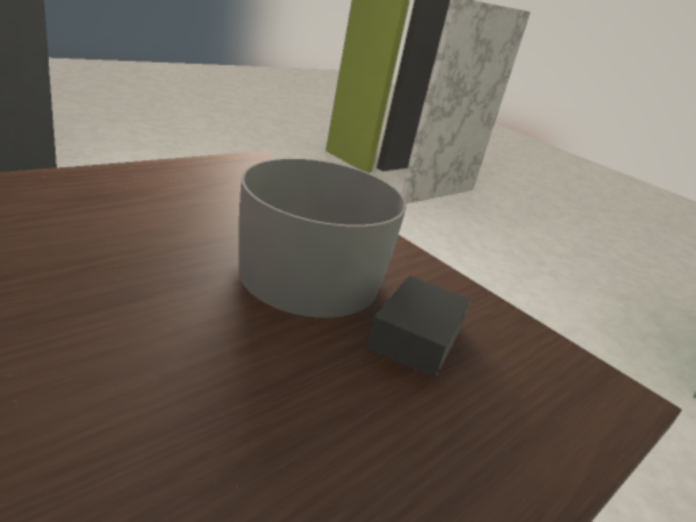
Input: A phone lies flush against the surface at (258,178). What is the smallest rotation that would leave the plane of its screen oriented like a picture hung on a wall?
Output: 1°
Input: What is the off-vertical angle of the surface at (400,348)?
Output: 0°
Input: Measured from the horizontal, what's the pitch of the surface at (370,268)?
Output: 86°
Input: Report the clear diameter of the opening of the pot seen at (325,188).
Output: 0.210 m
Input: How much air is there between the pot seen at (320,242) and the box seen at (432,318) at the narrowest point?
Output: 0.028 m
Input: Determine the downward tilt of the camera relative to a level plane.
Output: 28°
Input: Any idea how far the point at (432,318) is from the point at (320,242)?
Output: 0.163 m
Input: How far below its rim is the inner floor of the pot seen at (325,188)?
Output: 0.133 m
